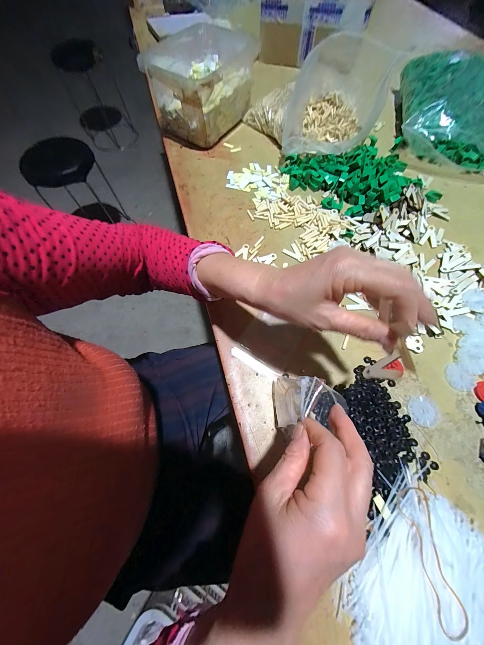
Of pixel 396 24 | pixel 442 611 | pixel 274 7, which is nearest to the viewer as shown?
pixel 442 611

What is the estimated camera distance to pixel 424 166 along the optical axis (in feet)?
1.645

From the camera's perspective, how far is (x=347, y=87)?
50.3cm

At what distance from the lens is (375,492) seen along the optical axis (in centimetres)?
25.9

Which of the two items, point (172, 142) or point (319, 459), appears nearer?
point (319, 459)

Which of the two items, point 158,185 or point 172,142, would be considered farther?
point 158,185

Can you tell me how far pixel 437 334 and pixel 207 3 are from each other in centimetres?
141.0

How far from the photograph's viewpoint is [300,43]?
642mm

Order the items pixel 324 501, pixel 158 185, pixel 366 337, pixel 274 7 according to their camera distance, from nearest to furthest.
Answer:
pixel 324 501 < pixel 366 337 < pixel 274 7 < pixel 158 185

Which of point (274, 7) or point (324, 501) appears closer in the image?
point (324, 501)

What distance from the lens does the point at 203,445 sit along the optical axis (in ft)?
1.643

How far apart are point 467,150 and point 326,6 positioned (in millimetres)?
518

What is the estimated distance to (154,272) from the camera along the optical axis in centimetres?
30.2

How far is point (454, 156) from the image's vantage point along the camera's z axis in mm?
484

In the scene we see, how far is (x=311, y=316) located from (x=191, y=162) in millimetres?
515

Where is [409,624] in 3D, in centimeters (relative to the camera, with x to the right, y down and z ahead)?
(16.2, 29.2, 20.8)

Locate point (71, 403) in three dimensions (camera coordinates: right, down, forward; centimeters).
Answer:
(-16.1, 7.7, 20.3)

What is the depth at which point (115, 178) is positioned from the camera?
5.022ft

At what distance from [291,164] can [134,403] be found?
55.5 centimetres

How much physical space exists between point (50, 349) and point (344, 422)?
0.906ft

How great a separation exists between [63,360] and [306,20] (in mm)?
997

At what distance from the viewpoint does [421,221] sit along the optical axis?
0.411 meters

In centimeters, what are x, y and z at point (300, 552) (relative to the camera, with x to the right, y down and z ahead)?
(3.4, 13.4, 12.6)
